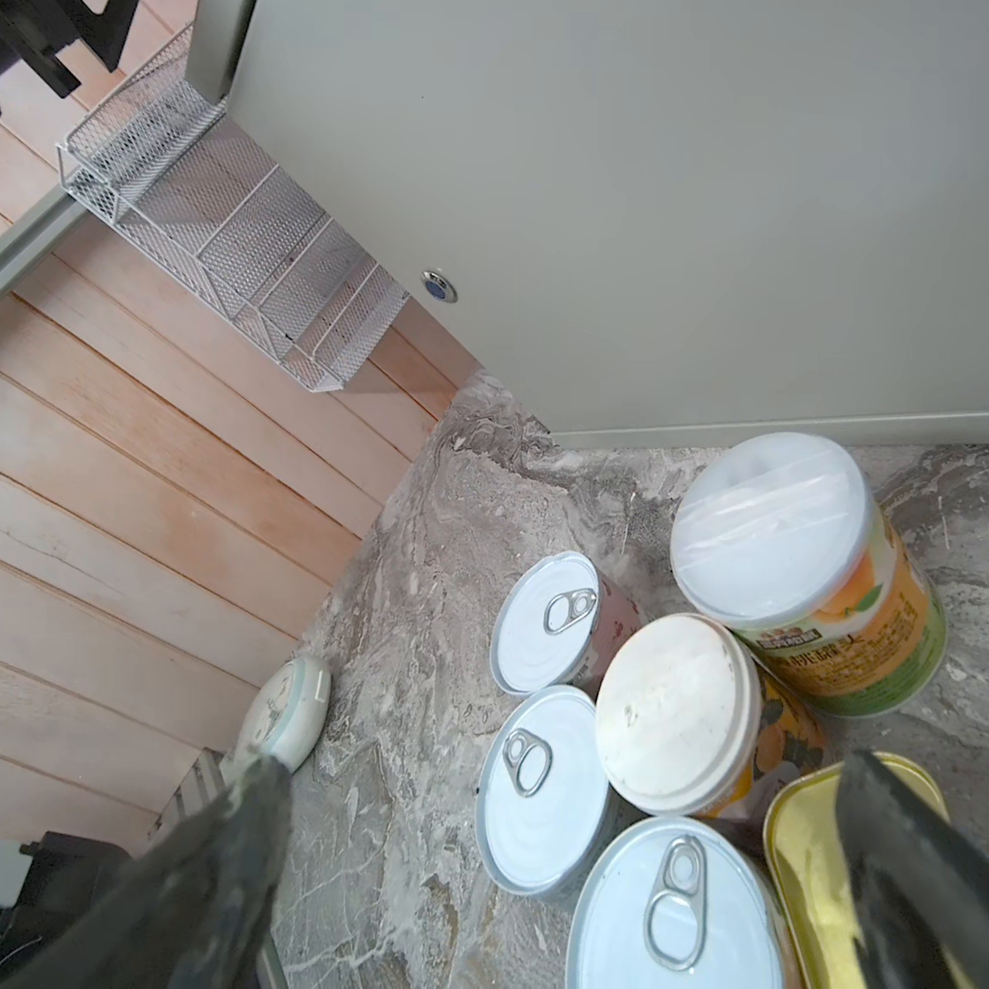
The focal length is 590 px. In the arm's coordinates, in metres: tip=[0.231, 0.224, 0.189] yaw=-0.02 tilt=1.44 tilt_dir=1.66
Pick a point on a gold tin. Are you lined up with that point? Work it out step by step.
Gold tin: pixel (816, 837)
Where the gripper would land if lowered straight down: below the image
Gap right in the image ≈ -0.006 m
Gap up in the image ≈ 0.032 m
Image right, in the arm's axes = (cos(yaw), sin(yaw)) = (cos(-0.02), sin(-0.02)) = (1.000, -0.020)
Image up, in the arm's axes = (-sin(yaw), cos(yaw)) = (0.020, 1.000)
Move = gap right × image right + gap up × image up = -0.006 × (1.000, -0.020) + 0.032 × (0.020, 1.000) = (-0.005, 0.032) m
Target = tip + move = (0.231, 0.224) + (-0.005, 0.032) = (0.226, 0.256) m
Length of the move = √((-0.005)² + 0.032²) = 0.032 m
Lined up (within 0.02 m)? 0.032 ≥ 0.02, so no
